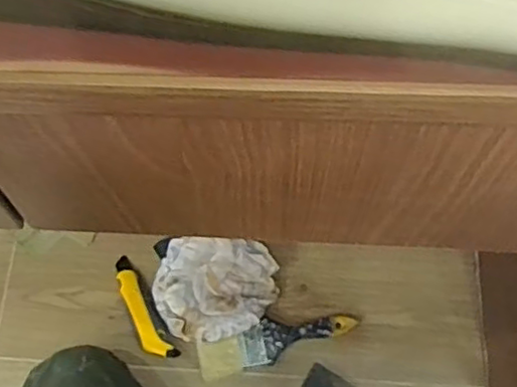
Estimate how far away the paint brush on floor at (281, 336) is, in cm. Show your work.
Edges: (200, 371), (356, 316)
Real size across the line of sight ≈ 23.1 cm
Size in the image = √((356 - 200)² + (371 - 316)²) = 165 px
Focal length ≈ 650 px
Depth = focal length · real size / size in the image = 650 · 23.1 / 165 = 91.0 cm
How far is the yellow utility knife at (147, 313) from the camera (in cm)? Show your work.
Edges: (117, 260), (167, 358)
Real size across the line of sight ≈ 15.7 cm
Size in the image = √((167 - 117)² + (358 - 260)²) = 110 px
Depth = focal length · real size / size in the image = 650 · 15.7 / 110 = 92.8 cm
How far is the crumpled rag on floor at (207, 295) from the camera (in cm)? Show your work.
Edges: (151, 288), (279, 288)
Real size across the line of sight ≈ 18.2 cm
Size in the image = 279 - 151 = 128 px
Depth = focal length · real size / size in the image = 650 · 18.2 / 128 = 92.4 cm
